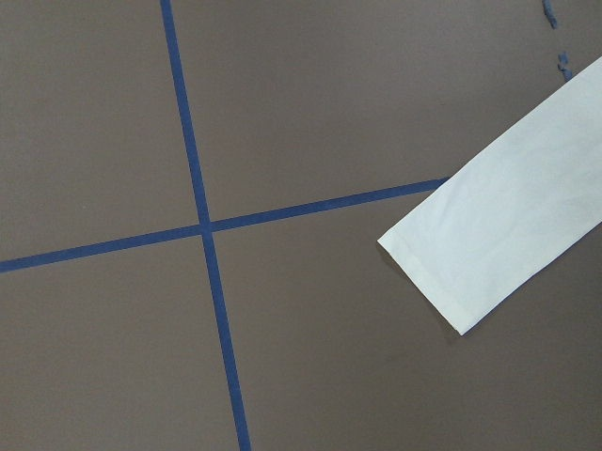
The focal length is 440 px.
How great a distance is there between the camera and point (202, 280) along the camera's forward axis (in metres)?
0.407

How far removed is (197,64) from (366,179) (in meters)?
0.204

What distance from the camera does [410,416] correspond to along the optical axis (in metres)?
0.403

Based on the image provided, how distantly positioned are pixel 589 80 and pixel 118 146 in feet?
1.603

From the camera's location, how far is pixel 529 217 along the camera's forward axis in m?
0.436

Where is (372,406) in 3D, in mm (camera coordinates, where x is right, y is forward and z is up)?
(66, 402, -164)

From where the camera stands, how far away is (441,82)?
0.452 m

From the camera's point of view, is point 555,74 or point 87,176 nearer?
point 87,176

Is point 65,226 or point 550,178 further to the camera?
point 550,178

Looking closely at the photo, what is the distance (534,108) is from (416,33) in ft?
0.480

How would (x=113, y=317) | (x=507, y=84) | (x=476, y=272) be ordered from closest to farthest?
(x=113, y=317), (x=476, y=272), (x=507, y=84)

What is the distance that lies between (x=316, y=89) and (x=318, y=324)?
0.232 metres

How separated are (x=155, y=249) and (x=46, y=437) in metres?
0.187

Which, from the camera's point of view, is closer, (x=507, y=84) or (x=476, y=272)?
(x=476, y=272)

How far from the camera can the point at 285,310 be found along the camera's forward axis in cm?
40.9

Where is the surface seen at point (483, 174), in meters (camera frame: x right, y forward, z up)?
(0.183, 0.439, 0.054)

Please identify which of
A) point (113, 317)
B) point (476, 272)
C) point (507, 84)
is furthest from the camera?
point (507, 84)

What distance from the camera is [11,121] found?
0.416m

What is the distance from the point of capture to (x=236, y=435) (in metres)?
0.390

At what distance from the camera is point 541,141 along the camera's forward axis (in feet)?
1.472

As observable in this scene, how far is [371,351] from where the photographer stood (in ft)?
1.341

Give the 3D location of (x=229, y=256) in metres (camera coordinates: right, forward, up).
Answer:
(-0.067, 0.412, -0.026)

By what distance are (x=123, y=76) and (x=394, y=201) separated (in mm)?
293
